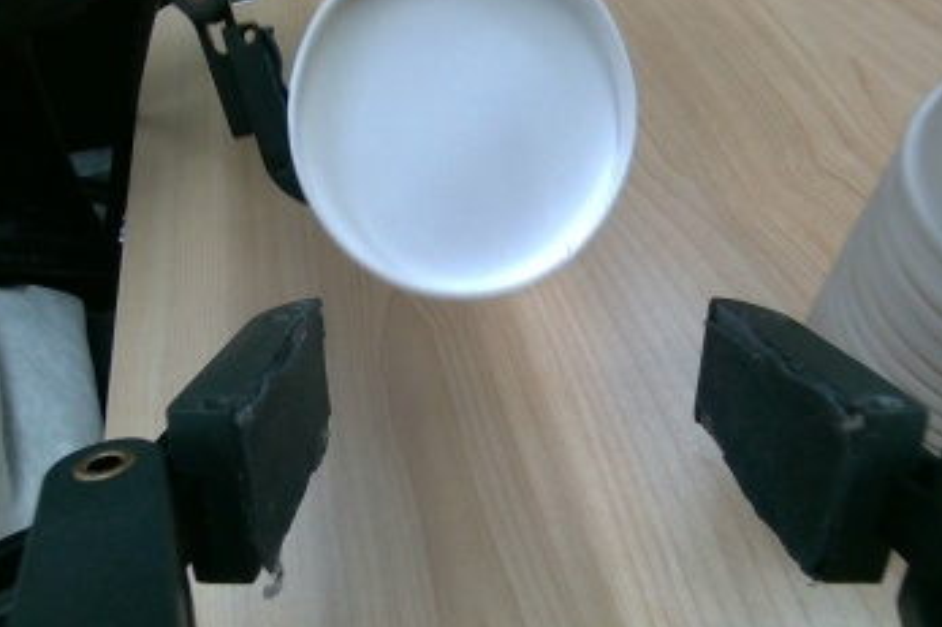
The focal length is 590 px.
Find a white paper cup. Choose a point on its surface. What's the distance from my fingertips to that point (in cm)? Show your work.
Where the fingertips would meet: at (512, 340), depth: about 11.2 cm
White paper cup: at (460, 120), depth: about 9.8 cm
Ahead = object depth - fingertip depth = 9.8 - 11.2 = -1.4 cm
Right of the fingertips: about -1.0 cm
Down from the fingertips: about -3.7 cm
Total distance = sqrt(ahead^2 + right^2 + down^2) = sqrt((-1.4)^2 + (-1.0)^2 + (-3.7)^2) = 4.1 cm
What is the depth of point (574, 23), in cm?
9.1
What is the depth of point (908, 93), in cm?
24.5
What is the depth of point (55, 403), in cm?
26.3
